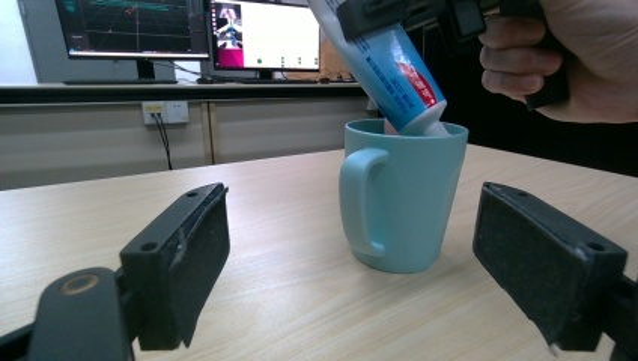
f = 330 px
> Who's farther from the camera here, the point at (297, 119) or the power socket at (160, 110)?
The point at (297, 119)
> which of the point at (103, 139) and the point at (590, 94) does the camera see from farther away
The point at (103, 139)
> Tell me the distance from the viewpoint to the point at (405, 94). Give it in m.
0.211 m
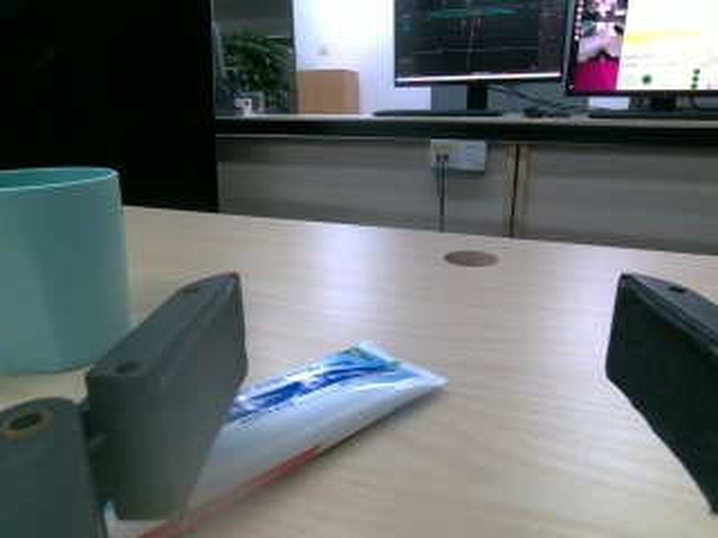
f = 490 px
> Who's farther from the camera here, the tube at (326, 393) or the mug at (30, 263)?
The mug
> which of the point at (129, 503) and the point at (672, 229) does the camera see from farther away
The point at (672, 229)
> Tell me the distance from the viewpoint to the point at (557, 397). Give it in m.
0.231 m
